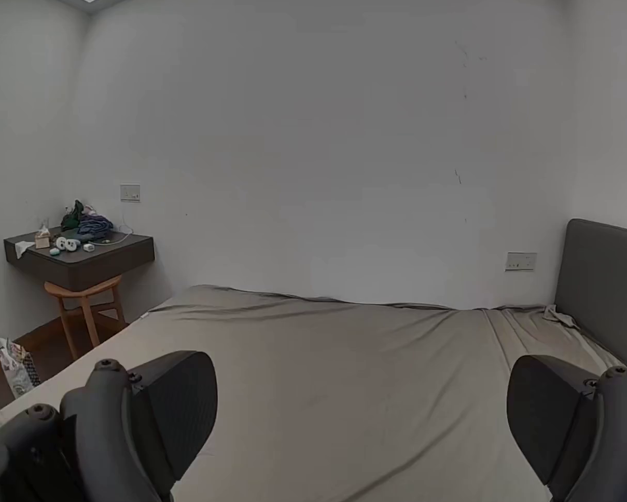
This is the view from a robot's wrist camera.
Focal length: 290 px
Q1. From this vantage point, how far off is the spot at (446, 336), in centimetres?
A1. Close to 109.5 cm.

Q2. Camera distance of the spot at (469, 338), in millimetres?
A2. 1049 mm or so.

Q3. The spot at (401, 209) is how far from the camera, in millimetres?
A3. About 1288 mm from the camera.

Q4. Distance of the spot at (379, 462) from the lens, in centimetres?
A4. About 55.5 cm from the camera.

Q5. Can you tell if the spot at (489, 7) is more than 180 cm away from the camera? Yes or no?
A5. No.

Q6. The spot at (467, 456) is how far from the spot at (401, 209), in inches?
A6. Estimated: 40.5 in.

